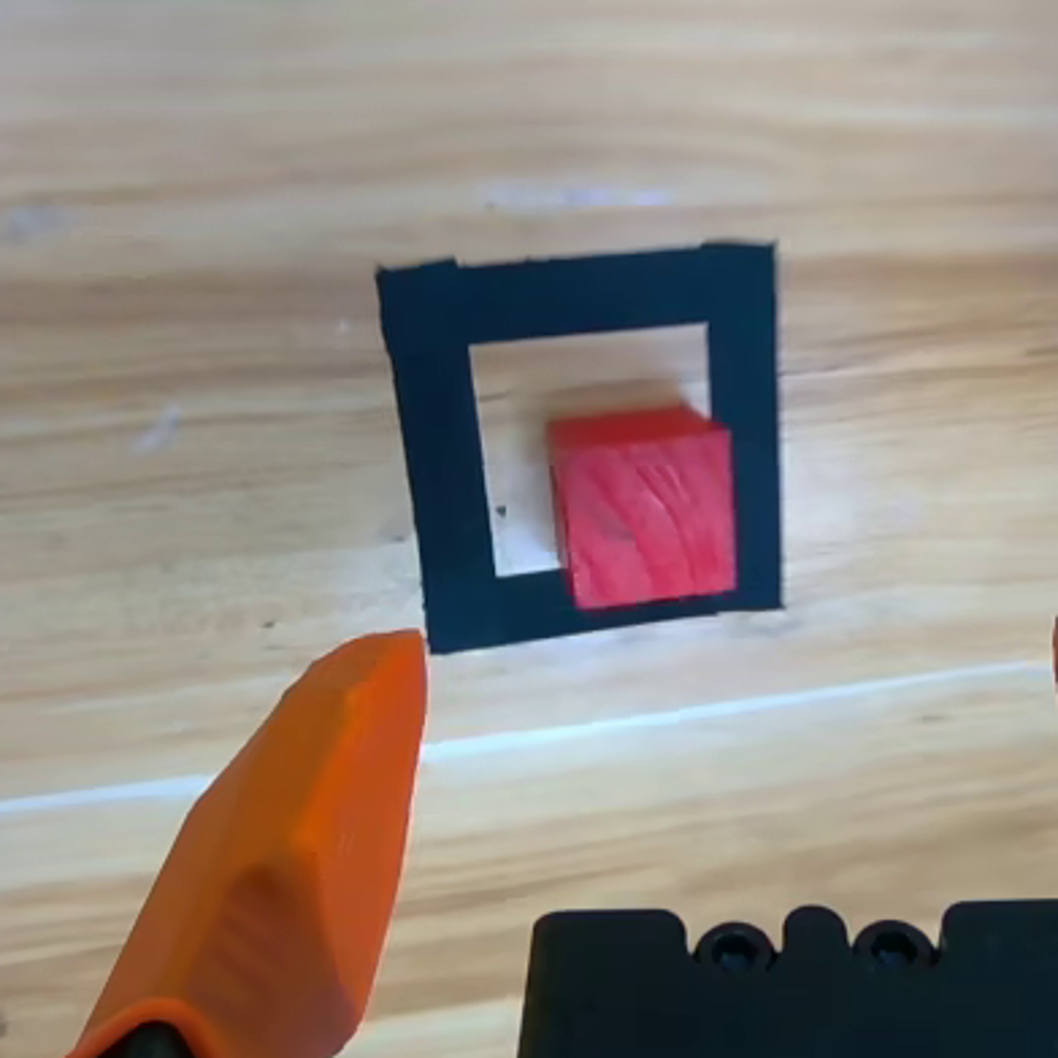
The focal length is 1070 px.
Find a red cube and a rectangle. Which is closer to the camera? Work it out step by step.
Red cube: pixel (645, 510), depth ≈ 25.3 cm
Rectangle: pixel (428, 464), depth ≈ 28.0 cm
Comparison: 25.3 < 28.0
Answer: red cube
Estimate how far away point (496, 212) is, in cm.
26.3
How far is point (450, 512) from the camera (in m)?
0.285
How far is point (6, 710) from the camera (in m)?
0.278
